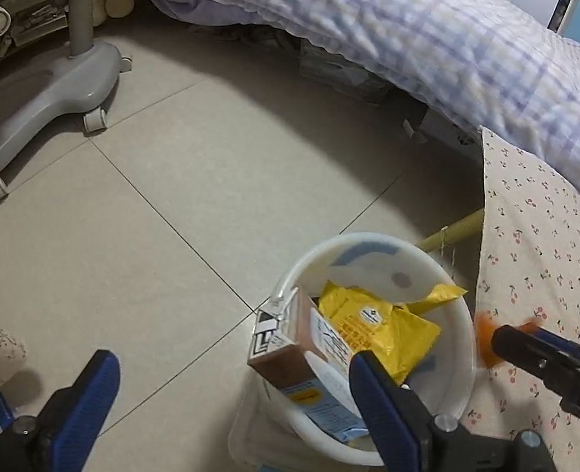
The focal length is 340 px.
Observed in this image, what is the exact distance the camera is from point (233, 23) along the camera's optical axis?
80.7 centimetres

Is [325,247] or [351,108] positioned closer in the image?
[325,247]

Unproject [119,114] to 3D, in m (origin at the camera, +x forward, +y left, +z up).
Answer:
(0.761, 0.429, 0.331)

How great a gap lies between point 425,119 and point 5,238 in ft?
3.597

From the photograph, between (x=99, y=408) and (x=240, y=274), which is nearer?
(x=99, y=408)

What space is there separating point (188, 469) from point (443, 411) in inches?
14.82

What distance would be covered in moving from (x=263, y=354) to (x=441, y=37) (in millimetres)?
598

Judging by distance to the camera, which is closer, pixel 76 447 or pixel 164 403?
pixel 76 447

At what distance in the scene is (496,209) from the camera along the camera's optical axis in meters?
0.336

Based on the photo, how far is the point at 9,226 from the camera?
540 millimetres

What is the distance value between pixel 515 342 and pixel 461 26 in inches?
22.16

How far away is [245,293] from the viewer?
0.562 metres

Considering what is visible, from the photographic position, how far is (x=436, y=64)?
0.501 meters

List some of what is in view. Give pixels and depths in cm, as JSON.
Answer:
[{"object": "carton", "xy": [297, 361], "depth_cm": 16.6}]

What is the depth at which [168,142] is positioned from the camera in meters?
0.722

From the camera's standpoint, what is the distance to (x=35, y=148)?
0.666 meters

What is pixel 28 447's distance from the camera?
5.0cm

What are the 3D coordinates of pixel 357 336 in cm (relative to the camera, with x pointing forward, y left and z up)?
(26.9, -5.8, -8.2)
